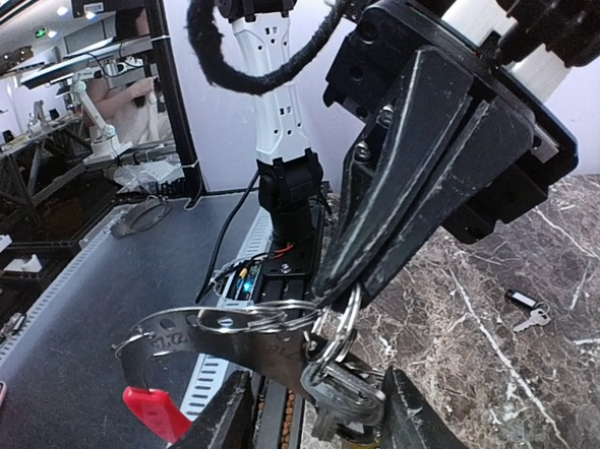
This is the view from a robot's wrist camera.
Check whether the silver key sits less than 20 cm away from the jaw tips.
[A] Yes
[B] No
[B]

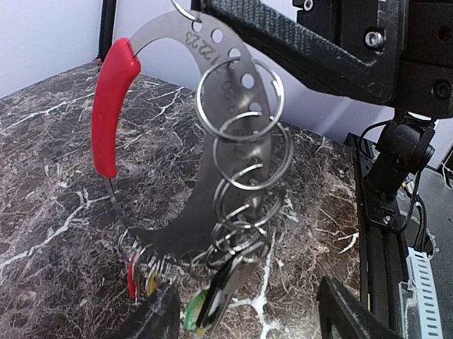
Check whether the red segment at <120, 69> sits less than 24 cm away from the jaw tips.
[A] No
[B] Yes
[B]

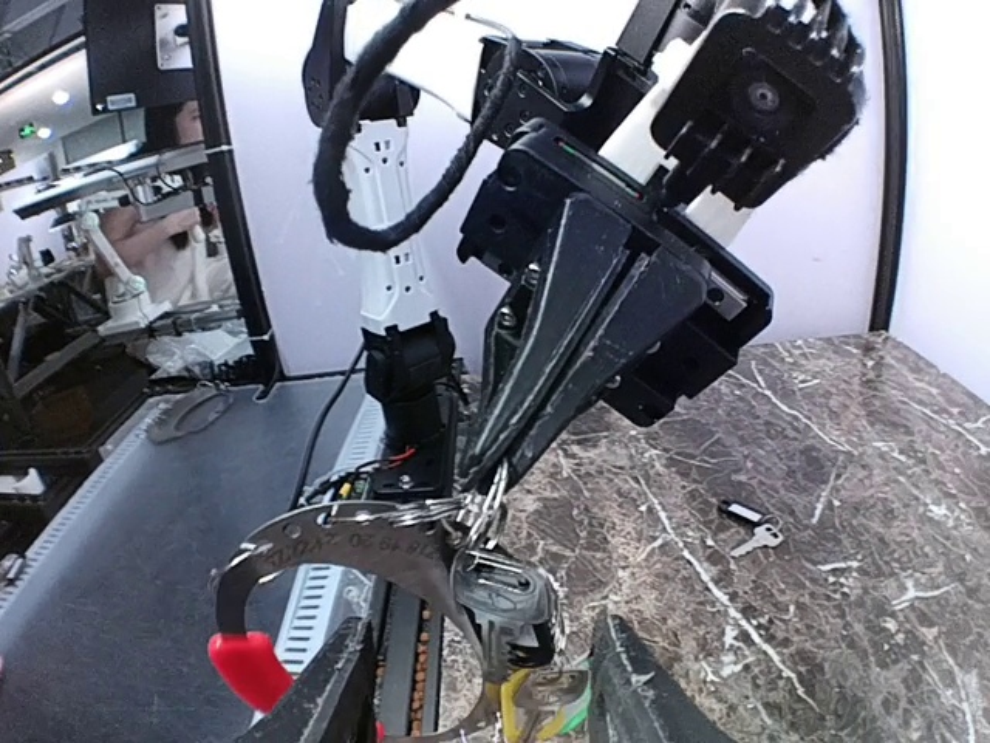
Check whether the silver key at <768, 534> sits less than 62 cm away from the jaw tips.
[A] Yes
[B] No
[A]

